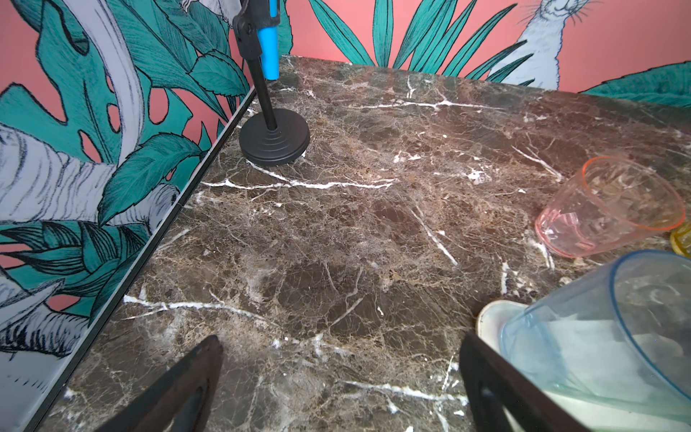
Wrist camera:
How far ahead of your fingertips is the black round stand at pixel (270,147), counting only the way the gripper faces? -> Approximately 0.31 meters
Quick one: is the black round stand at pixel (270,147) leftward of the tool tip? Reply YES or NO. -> YES
